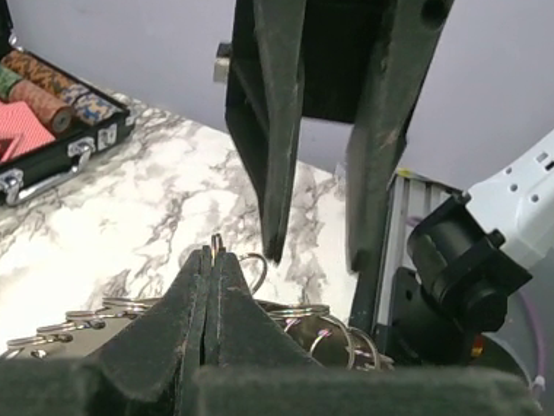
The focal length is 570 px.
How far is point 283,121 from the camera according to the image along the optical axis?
0.170m

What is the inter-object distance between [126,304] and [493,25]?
1.675ft

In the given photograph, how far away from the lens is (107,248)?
532 mm

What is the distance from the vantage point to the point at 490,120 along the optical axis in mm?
727

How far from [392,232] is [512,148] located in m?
0.201

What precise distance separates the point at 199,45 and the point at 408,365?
48.0cm

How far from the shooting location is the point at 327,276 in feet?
1.945

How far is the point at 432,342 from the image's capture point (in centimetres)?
50.6

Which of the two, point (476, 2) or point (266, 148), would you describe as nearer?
point (266, 148)

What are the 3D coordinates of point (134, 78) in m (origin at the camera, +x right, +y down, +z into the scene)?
(-0.204, -0.186, 0.803)

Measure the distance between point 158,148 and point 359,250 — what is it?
55.1cm

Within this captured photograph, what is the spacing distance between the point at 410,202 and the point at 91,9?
1.650 feet

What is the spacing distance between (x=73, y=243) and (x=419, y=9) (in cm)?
43.4

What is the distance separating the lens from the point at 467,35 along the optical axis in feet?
2.229

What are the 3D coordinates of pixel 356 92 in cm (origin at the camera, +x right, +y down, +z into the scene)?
(3.0, -4.4, 21.8)

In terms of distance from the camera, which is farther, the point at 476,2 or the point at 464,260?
the point at 476,2

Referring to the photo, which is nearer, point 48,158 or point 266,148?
point 266,148

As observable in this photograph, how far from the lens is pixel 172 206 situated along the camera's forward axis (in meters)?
0.610

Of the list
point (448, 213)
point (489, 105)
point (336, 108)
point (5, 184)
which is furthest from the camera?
point (489, 105)

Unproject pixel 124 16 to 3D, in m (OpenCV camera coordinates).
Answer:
(-0.207, -0.259, 0.756)

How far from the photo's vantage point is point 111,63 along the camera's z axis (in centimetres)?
79.9

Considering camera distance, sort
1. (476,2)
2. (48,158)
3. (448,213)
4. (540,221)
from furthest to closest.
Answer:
(476,2) > (48,158) > (448,213) > (540,221)

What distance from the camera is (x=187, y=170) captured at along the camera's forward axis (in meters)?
0.669
